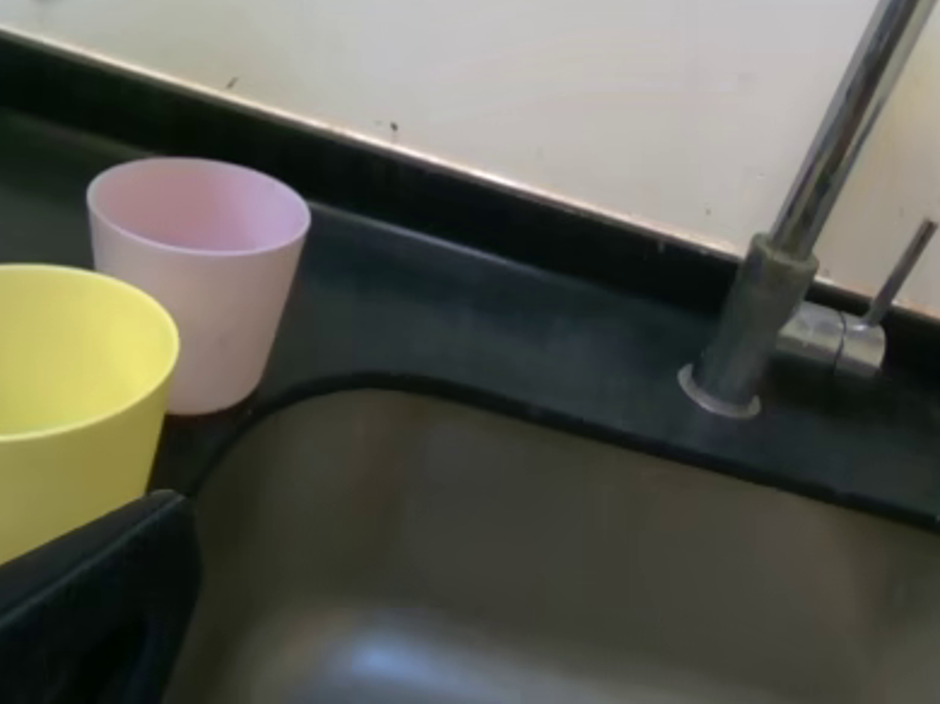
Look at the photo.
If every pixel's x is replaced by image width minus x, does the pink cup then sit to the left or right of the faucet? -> Right.
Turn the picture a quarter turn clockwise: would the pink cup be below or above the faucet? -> Above.
